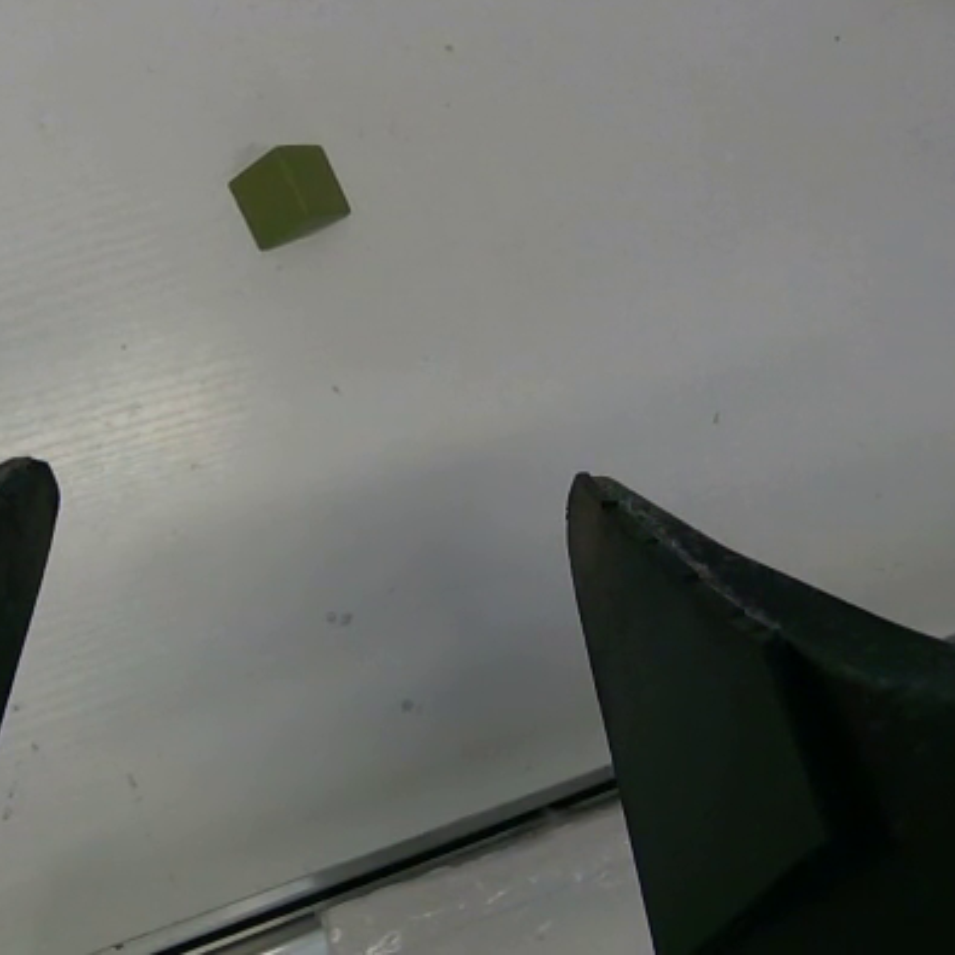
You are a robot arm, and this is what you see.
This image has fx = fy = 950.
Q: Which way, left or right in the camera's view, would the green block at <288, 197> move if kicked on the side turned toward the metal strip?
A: Left.
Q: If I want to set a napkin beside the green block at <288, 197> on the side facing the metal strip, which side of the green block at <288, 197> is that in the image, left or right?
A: Right.
